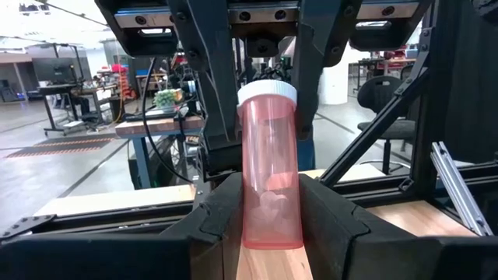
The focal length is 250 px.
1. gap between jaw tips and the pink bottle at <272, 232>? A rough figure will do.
Approx. 25 millimetres.
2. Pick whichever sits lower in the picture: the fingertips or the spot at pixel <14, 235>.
The spot at pixel <14, 235>.
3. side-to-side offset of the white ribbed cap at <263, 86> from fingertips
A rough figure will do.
Left: 5 millimetres.
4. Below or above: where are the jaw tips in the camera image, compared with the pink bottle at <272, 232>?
Above.
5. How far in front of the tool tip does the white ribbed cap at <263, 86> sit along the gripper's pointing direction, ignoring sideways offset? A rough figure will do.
Approx. 14 millimetres.
